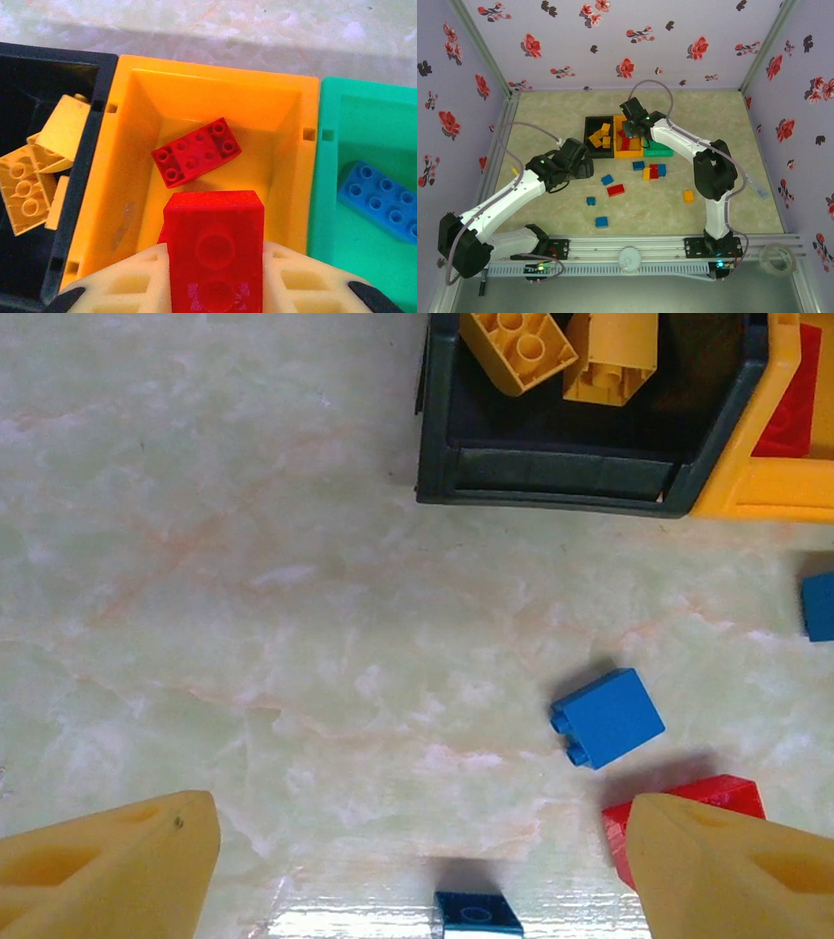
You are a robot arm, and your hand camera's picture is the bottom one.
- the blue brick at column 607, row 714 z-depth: 0.227 m
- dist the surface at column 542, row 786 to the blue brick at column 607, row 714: 0.044 m
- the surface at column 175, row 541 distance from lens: 0.233 m
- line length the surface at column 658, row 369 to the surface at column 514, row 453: 0.093 m
